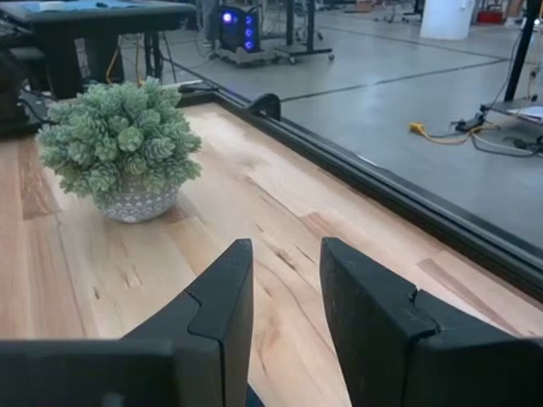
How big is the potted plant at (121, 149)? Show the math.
Actual size ≈ 14.1 cm
Endpoints: (90, 86), (155, 217)
Apparent size = sqrt((155 - 90)^2 + (217 - 86)^2) = 146 px
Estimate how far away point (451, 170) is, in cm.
234.6
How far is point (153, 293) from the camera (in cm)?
33.9
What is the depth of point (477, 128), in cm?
287.7
